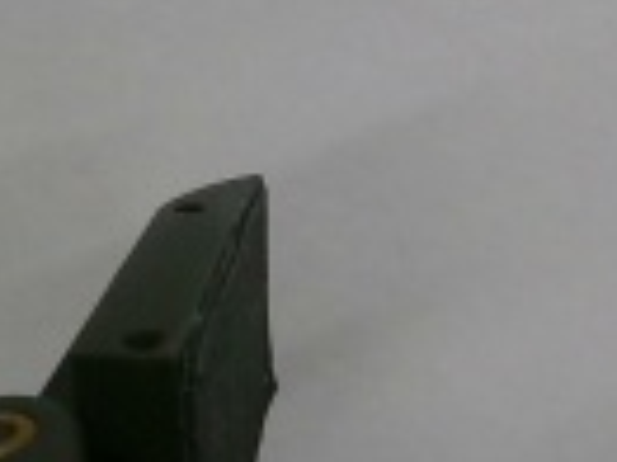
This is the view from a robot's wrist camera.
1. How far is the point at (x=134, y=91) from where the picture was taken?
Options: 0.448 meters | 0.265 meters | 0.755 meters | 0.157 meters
0.157 meters
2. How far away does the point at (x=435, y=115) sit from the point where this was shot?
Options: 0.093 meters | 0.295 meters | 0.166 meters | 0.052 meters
0.166 meters
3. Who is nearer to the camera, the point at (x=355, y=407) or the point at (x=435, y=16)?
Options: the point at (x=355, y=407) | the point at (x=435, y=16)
the point at (x=355, y=407)
